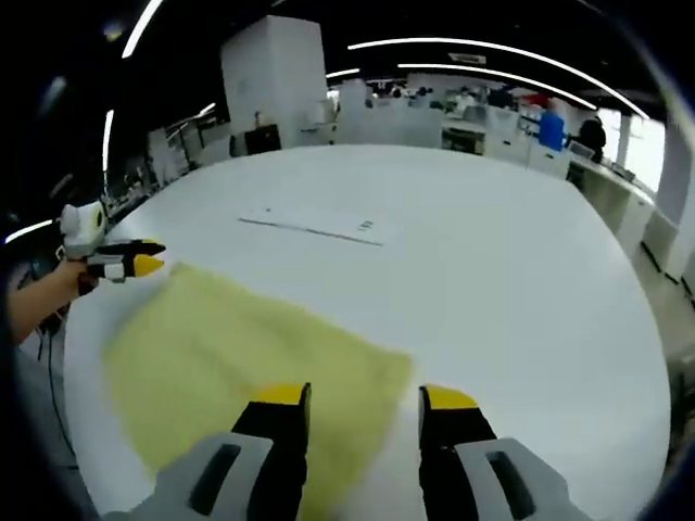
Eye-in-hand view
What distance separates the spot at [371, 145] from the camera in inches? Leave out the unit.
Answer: 29.9
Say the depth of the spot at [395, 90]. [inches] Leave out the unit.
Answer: 138.3
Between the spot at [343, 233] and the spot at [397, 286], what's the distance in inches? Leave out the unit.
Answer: 4.6
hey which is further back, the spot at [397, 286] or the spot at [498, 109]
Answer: spot at [498, 109]
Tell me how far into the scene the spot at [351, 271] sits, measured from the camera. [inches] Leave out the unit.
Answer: 9.5
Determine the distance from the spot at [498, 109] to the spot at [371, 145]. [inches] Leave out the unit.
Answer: 61.4
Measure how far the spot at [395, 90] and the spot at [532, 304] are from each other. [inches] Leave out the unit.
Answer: 201.6
